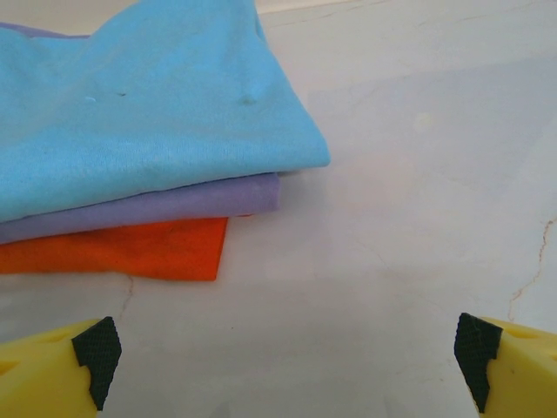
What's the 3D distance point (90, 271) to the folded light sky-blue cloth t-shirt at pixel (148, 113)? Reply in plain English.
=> Somewhere around 0.088 m.
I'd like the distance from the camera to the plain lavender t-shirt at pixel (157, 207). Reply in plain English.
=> Estimated at 0.165 m.
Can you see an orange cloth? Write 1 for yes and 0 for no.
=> 1
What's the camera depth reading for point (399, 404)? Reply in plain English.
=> Depth: 0.134 m.
